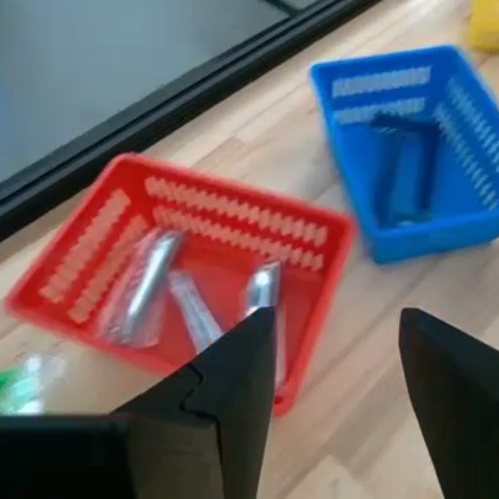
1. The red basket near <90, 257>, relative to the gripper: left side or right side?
Left.
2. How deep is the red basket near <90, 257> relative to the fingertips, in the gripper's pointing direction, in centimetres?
15.0 centimeters.
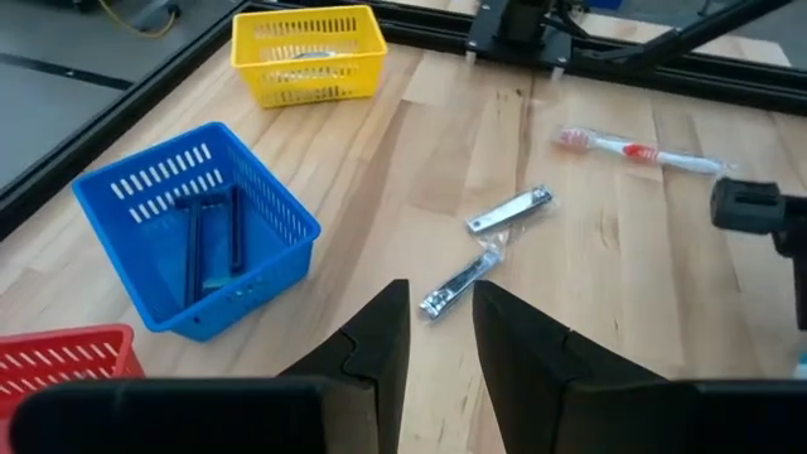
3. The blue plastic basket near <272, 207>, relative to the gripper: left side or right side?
Left.
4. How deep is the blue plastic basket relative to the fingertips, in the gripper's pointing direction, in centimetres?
20.4 centimeters.
